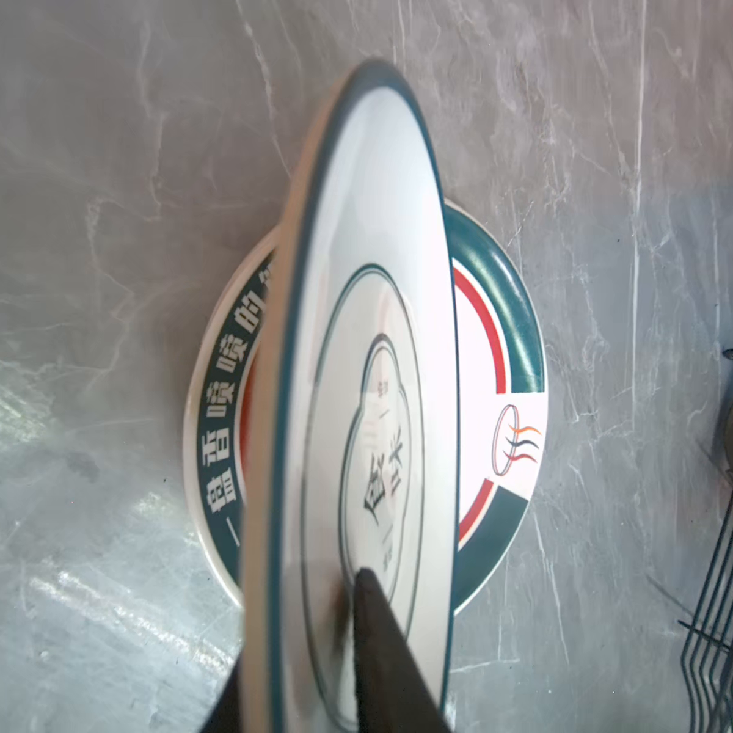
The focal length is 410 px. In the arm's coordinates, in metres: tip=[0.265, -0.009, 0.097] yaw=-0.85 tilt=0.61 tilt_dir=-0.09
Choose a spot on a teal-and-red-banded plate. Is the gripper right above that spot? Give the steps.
Teal-and-red-banded plate: at (507, 318)
Spot straight below the gripper: (321, 597)
Offset right in the picture ~ 0.134 m
Offset up in the picture ~ 0.063 m
Picture right, in the arm's axes = (cos(yaw), sin(yaw)) = (cos(-0.85), sin(-0.85)) = (0.660, -0.751)
Picture up, in the arm's axes = (-sin(yaw), cos(yaw)) = (0.751, 0.660)
Move = offset right * picture right + offset up * picture up = 0.134 * (0.660, -0.751) + 0.063 * (0.751, 0.660) = (0.136, -0.059) m
New position = tip + move = (0.265, -0.009) + (0.136, -0.059) = (0.401, -0.068) m
Length of the move = sqrt(0.136**2 + (-0.059)**2) = 0.148 m
Lined up (within 0.02 m)? 0.148 >= 0.02, so no
